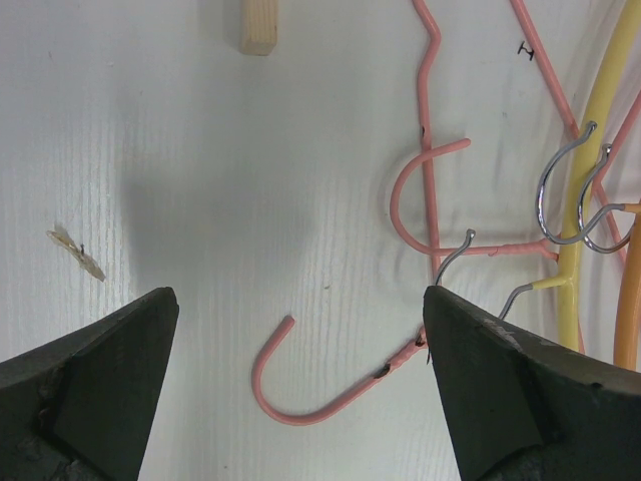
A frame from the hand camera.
> Give the pixel coordinates of a pink hook. If it isn't there, say can't see it.
(x=303, y=420)
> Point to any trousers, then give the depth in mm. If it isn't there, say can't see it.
can't see it
> Determine the distance from pixel (x=82, y=356) to pixel (x=55, y=56). (Unit: mm) Digits only.
143
